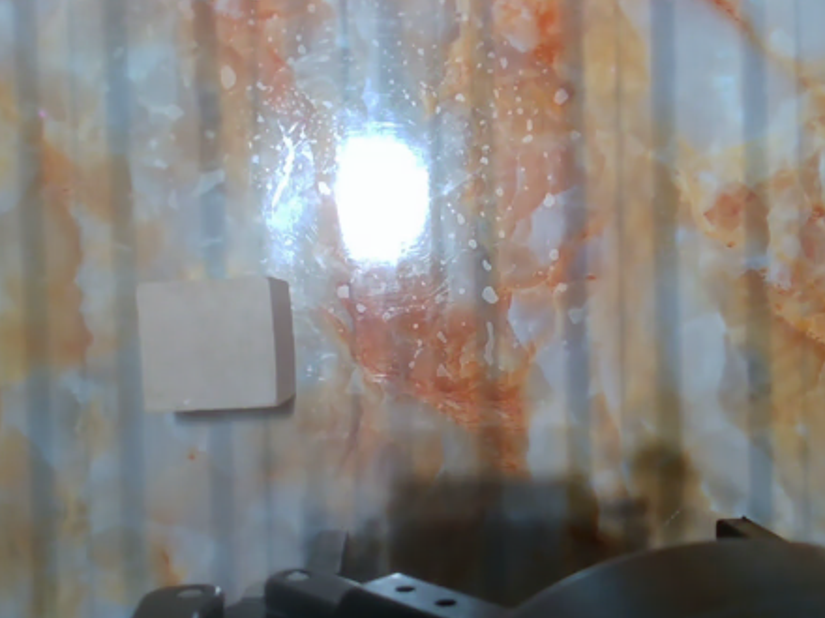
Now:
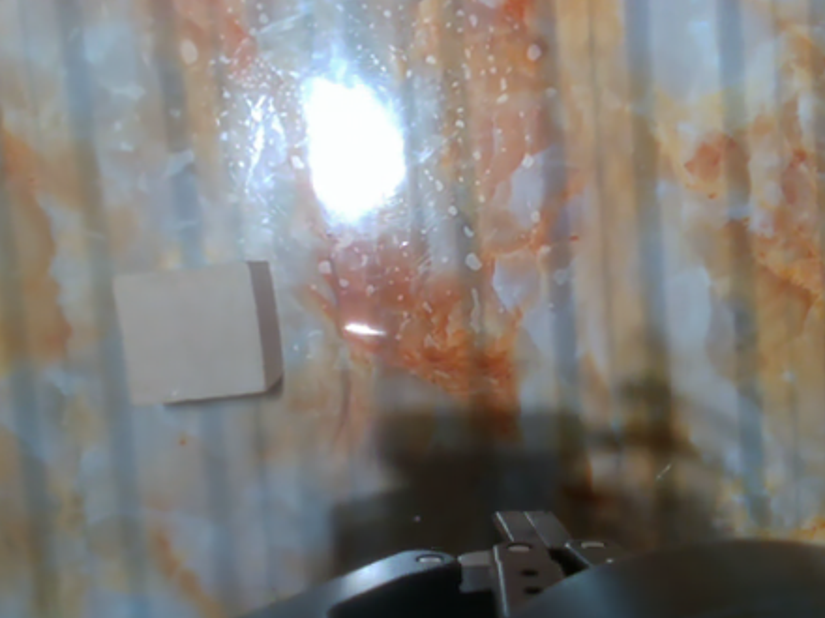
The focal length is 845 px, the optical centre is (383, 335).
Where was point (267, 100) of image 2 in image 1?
[299, 127]
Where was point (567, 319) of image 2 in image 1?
[580, 357]
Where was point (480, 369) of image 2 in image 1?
[491, 402]
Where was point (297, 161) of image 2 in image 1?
[323, 187]
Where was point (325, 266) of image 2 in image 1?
[343, 291]
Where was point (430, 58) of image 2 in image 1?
[459, 96]
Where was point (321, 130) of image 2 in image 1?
[349, 158]
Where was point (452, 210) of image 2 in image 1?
[472, 244]
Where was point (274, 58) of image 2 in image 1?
[309, 88]
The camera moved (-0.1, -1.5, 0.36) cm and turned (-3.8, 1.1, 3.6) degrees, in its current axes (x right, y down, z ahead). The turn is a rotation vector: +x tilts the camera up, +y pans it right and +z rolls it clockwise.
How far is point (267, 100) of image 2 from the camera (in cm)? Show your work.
In image 1: (299, 127)
Lens distortion: small
Without the rotation = (299, 127) rotated by (3.8, -1.1, -3.6) degrees = (266, 72)
Shift in y = 72 − 100 = -28 px
Pixels from centre = 72 − 335 = -263 px
Depth = (focal length × move down − pixels from centre × move ahead) ÷ shift = (845 × (-1.5) − (-263) × 0.36) ÷ (-28) = (-1267.5 − (-94.68)) ÷ (-28) = -1172.82 ÷ (-28) = 41.9 cm
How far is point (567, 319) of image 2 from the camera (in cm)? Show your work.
In image 1: (580, 357)
Lens distortion: small
Without the rotation = (580, 357) rotated by (3.8, -1.1, -3.6) degrees = (562, 289)
Shift in y = 289 − 319 = -30 px
Pixels from centre = 289 − 335 = -46 px
Depth = (focal length × move down − pixels from centre × move ahead) ÷ shift = (845 × (-1.5) − (-46) × 0.36) ÷ (-30) = (-1267.5 − (-16.56)) ÷ (-30) = -1250.94 ÷ (-30) = 41.7 cm
